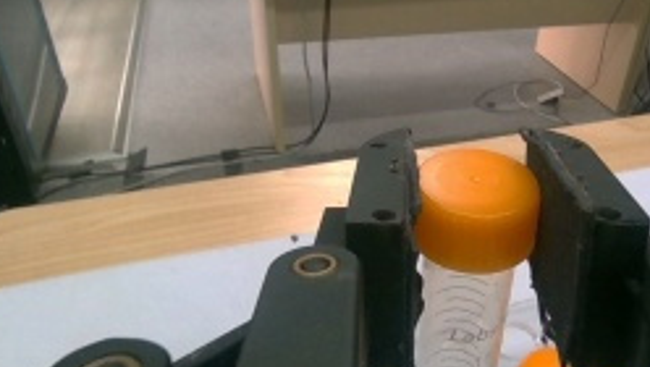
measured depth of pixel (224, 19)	262cm
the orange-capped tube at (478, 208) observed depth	9cm
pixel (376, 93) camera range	203cm
